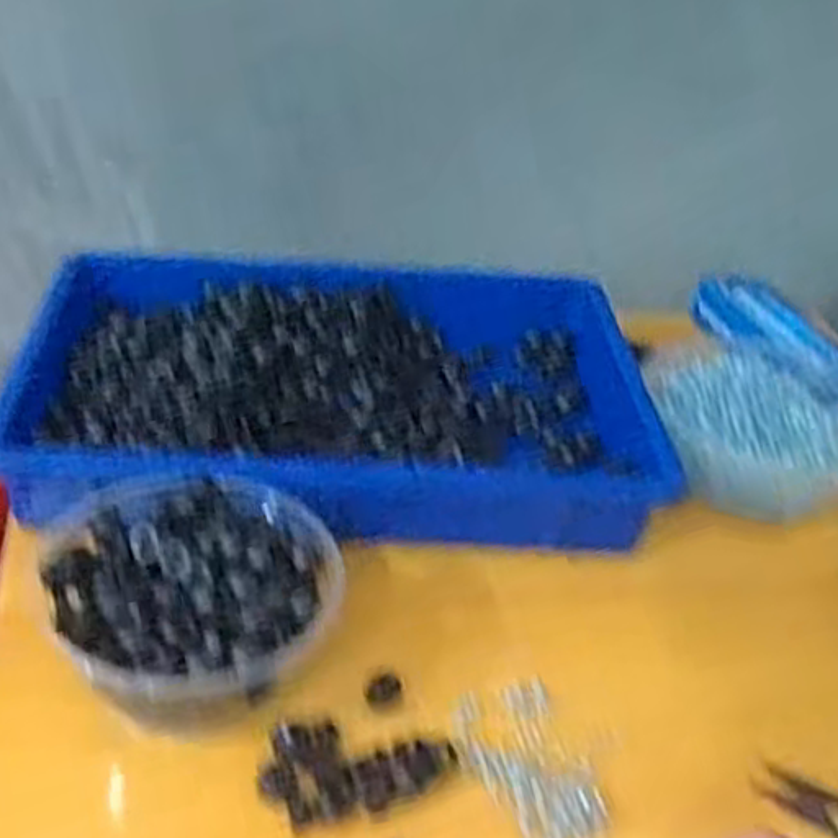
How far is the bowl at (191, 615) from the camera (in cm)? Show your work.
Endpoints: (42, 591), (345, 591)
Actual size: about 13.8 cm
Apparent size = 345 - 42 = 303 px
Focal length: about 1090 px
Depth = focal length * actual size / apparent size = 1090 * 13.8 / 303 = 49.6 cm
